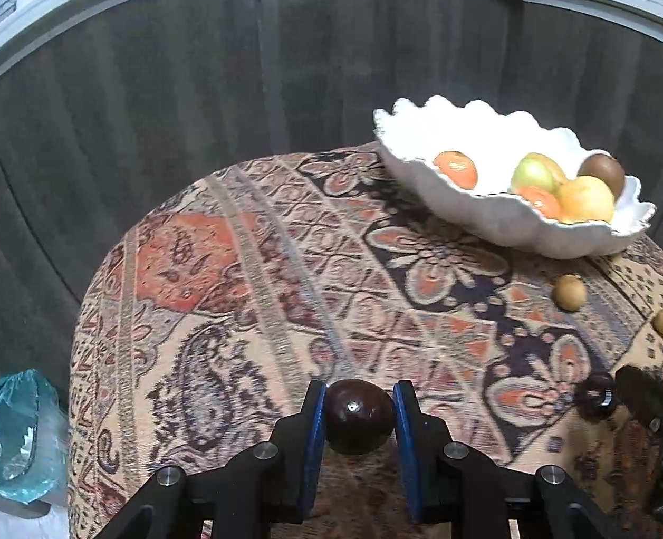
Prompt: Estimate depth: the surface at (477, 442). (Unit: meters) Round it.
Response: It's 0.13 m away.

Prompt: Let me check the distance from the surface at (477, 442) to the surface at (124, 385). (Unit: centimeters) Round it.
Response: Looks like 20 cm.

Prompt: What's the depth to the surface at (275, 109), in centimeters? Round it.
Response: Looks like 41 cm.

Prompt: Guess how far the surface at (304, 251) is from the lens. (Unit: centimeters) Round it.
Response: Around 24 cm.

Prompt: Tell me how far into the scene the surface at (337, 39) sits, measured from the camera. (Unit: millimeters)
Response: The camera is 373 mm from the surface at (337, 39).

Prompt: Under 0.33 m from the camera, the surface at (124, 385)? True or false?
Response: true

